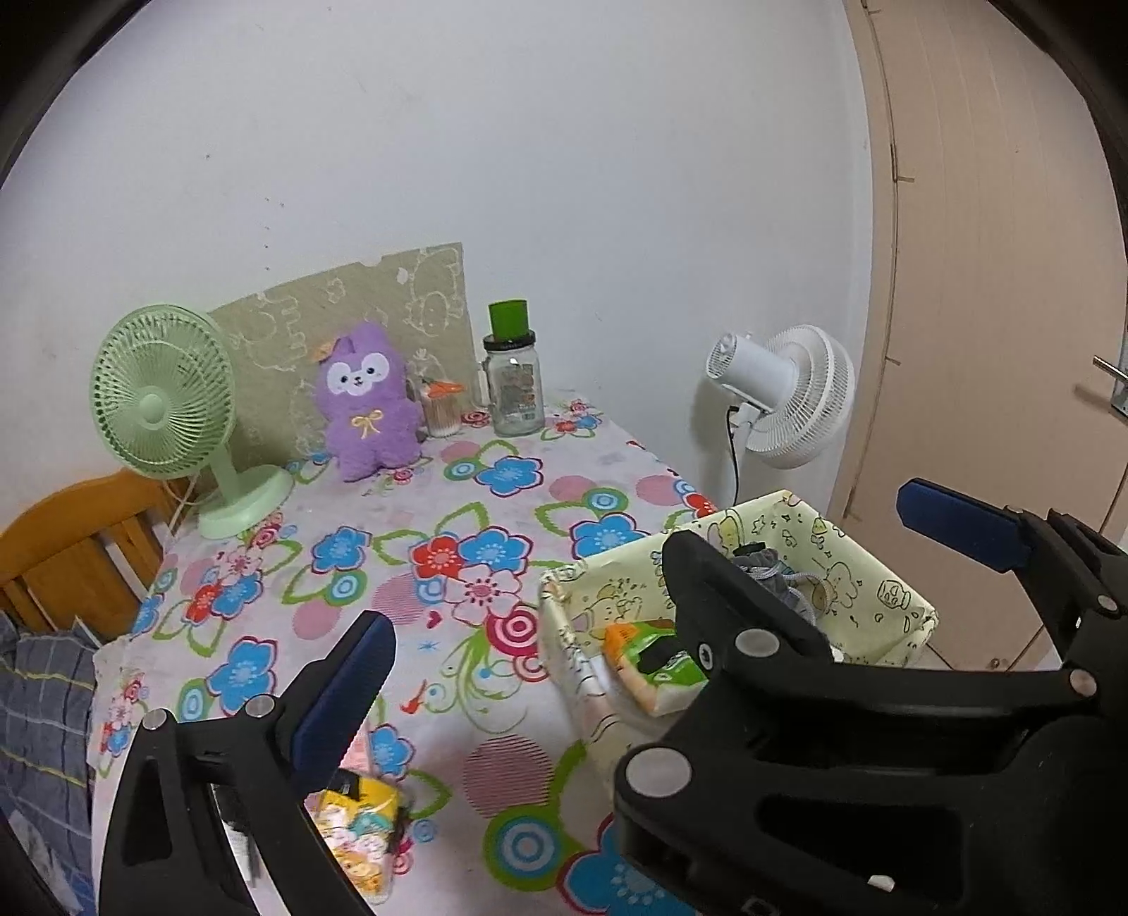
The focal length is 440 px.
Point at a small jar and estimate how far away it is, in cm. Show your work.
Position in the image: (511, 363)
Edge pixels: (487, 387), (541, 380)
Apparent size = √((541 - 487)² + (387 - 380)²) = 54 px
Physical size ≈ 7.3 cm
Distance = focal length × physical size / apparent size = 440 × 7.3 / 54 = 59.5 cm
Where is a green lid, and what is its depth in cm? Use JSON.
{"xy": [507, 316], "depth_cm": 53.2}
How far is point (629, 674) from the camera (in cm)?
23.8
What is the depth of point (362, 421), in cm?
52.4
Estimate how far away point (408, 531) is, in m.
0.443
